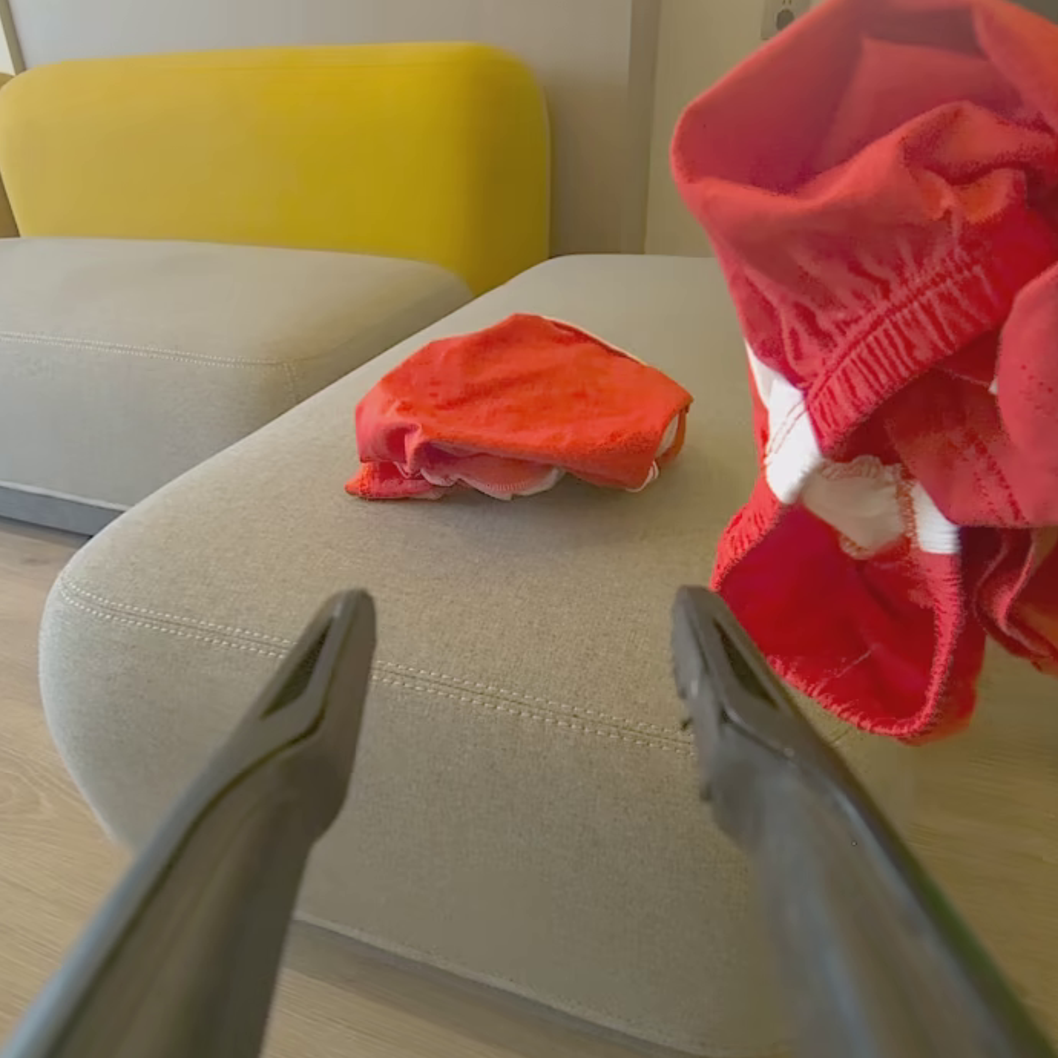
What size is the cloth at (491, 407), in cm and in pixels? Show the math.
True span ≈ 20.2 cm
Edge pixels: (358, 407), (689, 407)
Span in the image = 689 - 358 = 331 px
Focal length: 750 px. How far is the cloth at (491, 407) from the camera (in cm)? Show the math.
Distance = focal length · true span / span in the image = 750 · 20.2 / 331 = 45.8 cm
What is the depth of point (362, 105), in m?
1.21
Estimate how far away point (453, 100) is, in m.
1.17
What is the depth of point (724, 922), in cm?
38.5
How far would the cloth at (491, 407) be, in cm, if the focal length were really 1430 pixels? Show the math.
Distance = focal length · true span / span in the image = 1430 · 20.2 / 331 = 87.3 cm
